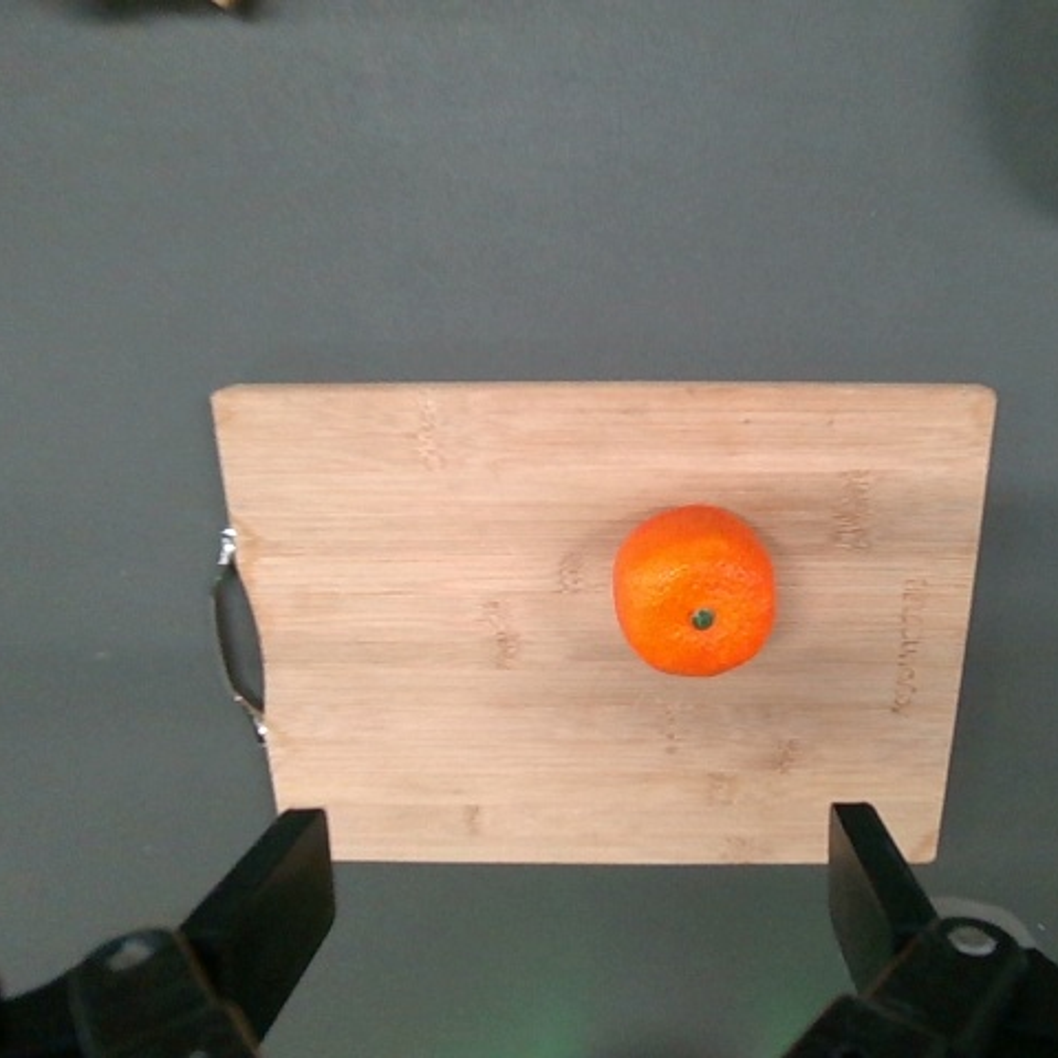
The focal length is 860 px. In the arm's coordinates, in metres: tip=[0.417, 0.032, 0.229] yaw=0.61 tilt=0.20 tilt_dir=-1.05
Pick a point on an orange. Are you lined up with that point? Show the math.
Orange: at (691, 578)
Going straight down, the gripper lands at: (619, 561)
Error right in the image ≈ 0.028 m
Error up in the image ≈ 0.000 m
Image right, in the arm's axes = (cos(yaw), sin(yaw)) = (cos(0.61), sin(0.61)) = (0.820, 0.573)
Image up, in the arm's axes = (-sin(yaw), cos(yaw)) = (-0.573, 0.820)
Move = error right · image right + error up · image up = 0.028 · (0.820, 0.573) + 0.000 · (-0.573, 0.820) = (0.023, 0.016) m
Goal = tip + move = (0.417, 0.032) + (0.023, 0.016) = (0.440, 0.048) m
Length of the move = √(0.023² + 0.016²) = 0.028 m
Lined up (within 0.02 m)? 0.028 ≥ 0.02, so no
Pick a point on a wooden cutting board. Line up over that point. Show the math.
Wooden cutting board: at (466, 706)
Going straight down, the gripper lands at: (619, 561)
Error right in the image ≈ -0.076 m
Error up in the image ≈ -0.085 m
Image right, in the arm's axes = (cos(yaw), sin(yaw)) = (cos(0.61), sin(0.61)) = (0.820, 0.573)
Image up, in the arm's axes = (-sin(yaw), cos(yaw)) = (-0.573, 0.820)
Move = error right · image right + error up · image up = -0.076 · (0.820, 0.573) + (-0.085) · (-0.573, 0.820) = (-0.014, -0.113) m
Goal = tip + move = (0.417, 0.032) + (-0.014, -0.113) = (0.403, -0.081) m
Length of the move = √((-0.014)² + (-0.113)²) = 0.114 m
Lined up to begin with (within 0.02 m)? 0.114 ≥ 0.02, so no
